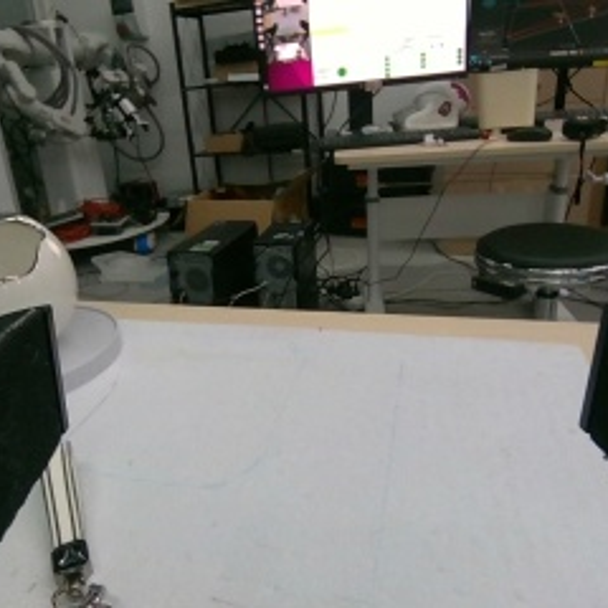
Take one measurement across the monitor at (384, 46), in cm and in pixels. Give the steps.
True size: about 58.9 cm
Opposite edges: (259, 46), (464, 46)
Size in pixels = 464 - 259 = 205 px
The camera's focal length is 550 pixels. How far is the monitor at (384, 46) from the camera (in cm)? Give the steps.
Depth = focal length * true size / size in pixels = 550 * 58.9 / 205 = 158.0 cm
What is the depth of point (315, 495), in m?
0.285
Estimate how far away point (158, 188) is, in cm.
350.8
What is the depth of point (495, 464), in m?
0.294
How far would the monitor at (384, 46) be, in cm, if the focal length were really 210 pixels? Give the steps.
Depth = focal length * true size / size in pixels = 210 * 58.9 / 205 = 60.3 cm
